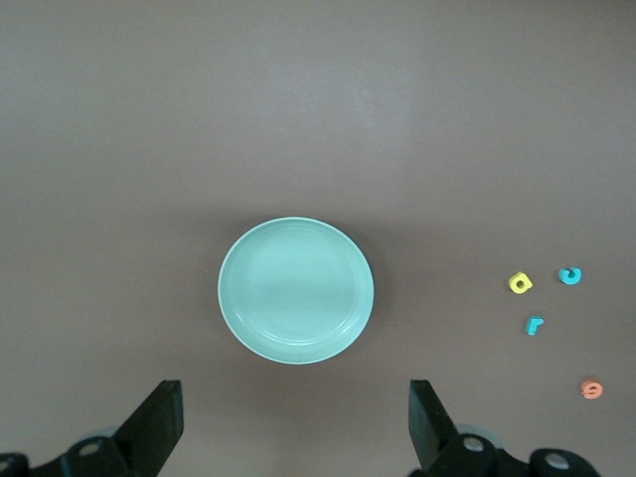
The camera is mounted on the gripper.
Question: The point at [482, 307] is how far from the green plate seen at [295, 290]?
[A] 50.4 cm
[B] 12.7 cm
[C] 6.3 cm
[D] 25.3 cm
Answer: D

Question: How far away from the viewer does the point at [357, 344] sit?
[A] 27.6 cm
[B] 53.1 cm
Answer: B

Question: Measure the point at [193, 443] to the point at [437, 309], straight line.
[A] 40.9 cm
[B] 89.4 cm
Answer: A

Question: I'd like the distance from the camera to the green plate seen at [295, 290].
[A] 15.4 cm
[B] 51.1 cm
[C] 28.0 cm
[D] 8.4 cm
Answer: B

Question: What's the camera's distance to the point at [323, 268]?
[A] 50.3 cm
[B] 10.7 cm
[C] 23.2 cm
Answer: A

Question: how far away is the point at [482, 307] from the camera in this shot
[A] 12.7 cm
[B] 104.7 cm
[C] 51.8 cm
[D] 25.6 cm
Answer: C

